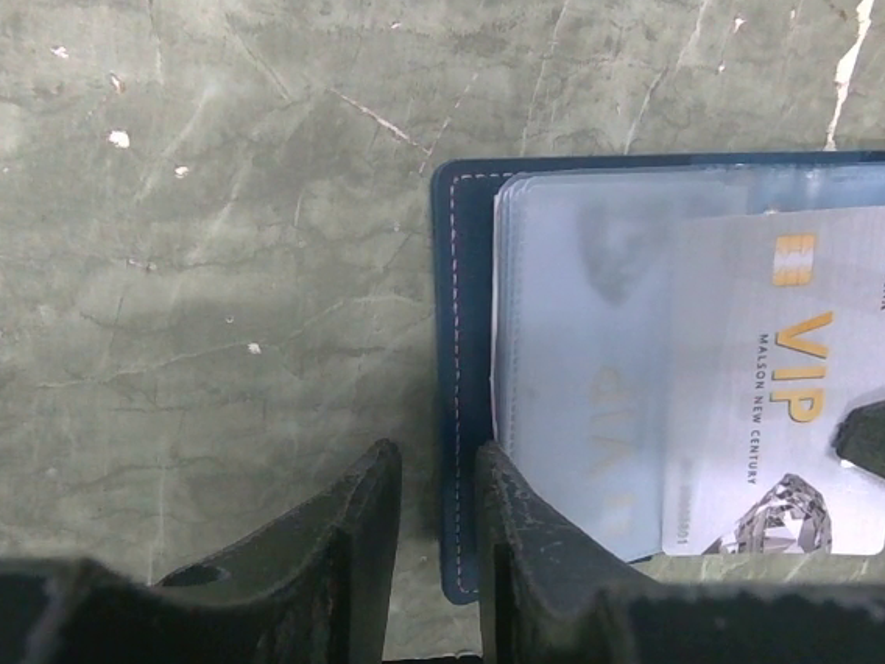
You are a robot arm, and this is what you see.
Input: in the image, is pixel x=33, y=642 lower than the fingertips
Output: Yes.
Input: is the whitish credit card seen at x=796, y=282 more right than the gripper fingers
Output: Yes.
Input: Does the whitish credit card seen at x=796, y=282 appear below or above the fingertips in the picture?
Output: Above.
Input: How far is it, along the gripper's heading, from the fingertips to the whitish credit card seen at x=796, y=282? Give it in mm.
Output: 31
